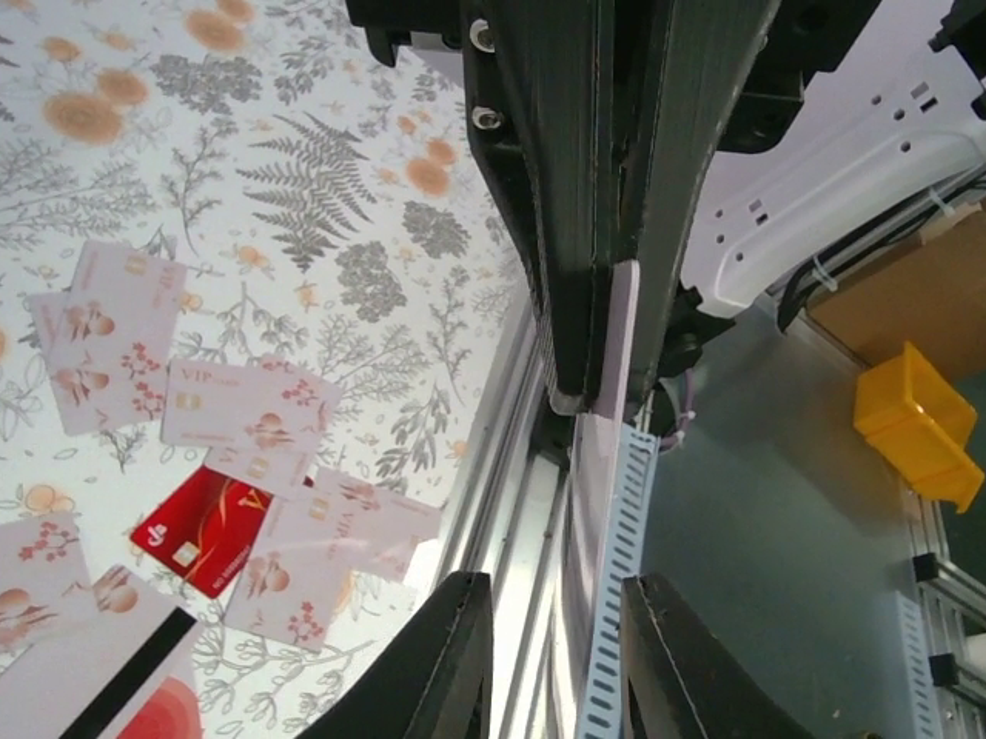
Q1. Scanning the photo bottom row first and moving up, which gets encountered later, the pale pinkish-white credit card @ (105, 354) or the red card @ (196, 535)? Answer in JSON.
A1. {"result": "the pale pinkish-white credit card"}

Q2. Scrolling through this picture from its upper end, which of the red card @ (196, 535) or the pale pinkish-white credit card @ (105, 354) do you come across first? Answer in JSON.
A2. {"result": "the pale pinkish-white credit card"}

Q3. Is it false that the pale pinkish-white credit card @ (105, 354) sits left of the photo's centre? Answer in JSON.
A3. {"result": "no"}

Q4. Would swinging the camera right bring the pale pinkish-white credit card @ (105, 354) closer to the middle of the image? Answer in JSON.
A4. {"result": "no"}

